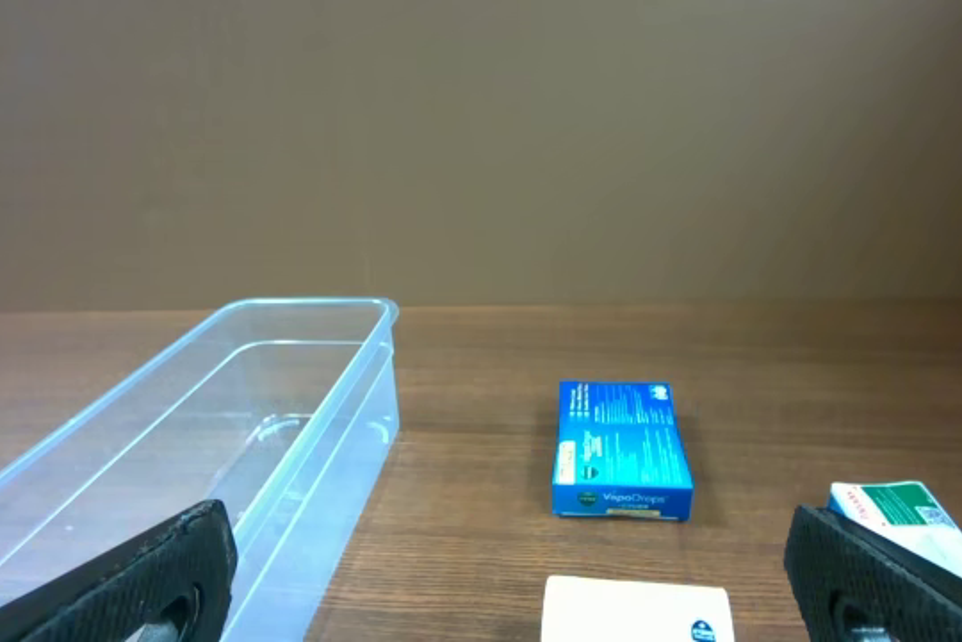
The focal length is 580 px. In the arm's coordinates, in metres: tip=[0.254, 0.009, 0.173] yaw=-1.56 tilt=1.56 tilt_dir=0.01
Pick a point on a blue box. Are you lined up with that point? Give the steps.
Blue box: pixel (624, 475)
Going straight down, the gripper lands: below the image
Error right in the image ≈ 0.052 m
Error up in the image ≈ 0.198 m
Image right, in the arm's axes = (cos(yaw), sin(yaw)) = (cos(-1.56), sin(-1.56)) = (0.011, -1.000)
Image up, in the arm's axes = (-sin(yaw), cos(yaw)) = (1.000, 0.011)
Move = error right × image right + error up × image up = 0.052 × (0.011, -1.000) + 0.198 × (1.000, 0.011) = (0.199, -0.050) m
New position = tip + move = (0.254, 0.009) + (0.199, -0.050) = (0.453, -0.041) m
Distance to move = √(0.199² + (-0.050)²) = 0.205 m
Lined up (within 0.02 m)? 0.205 ≥ 0.02, so no
